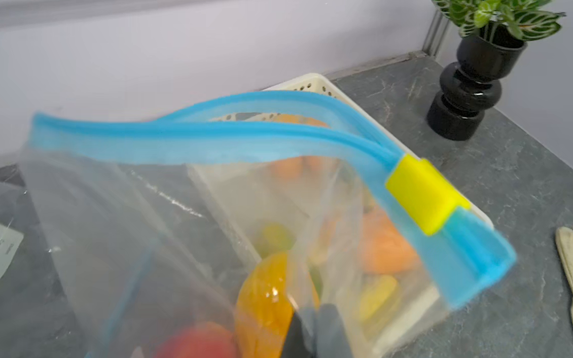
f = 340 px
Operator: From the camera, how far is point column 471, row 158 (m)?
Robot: Close to 0.585 m.
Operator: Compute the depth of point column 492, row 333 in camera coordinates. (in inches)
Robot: Approximately 16.2 in.
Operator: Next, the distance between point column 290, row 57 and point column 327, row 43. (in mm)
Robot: Approximately 86 mm.
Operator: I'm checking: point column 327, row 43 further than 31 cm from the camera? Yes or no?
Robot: yes
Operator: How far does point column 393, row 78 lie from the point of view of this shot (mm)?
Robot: 712 mm, roughly.
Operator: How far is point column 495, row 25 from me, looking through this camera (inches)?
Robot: Roughly 18.4 in from the viewpoint.
